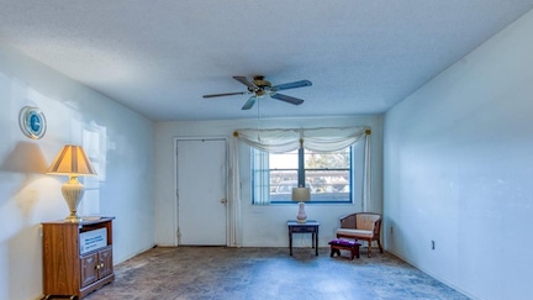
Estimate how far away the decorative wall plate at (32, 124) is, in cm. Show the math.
Endpoints: (32, 106), (32, 139)
Real size ~ 33.3 cm
Apparent size = 139 - 106 = 33 px
Focal length ~ 310 px
Depth = focal length * real size / apparent size = 310 * 33.3 / 33 = 312.8 cm
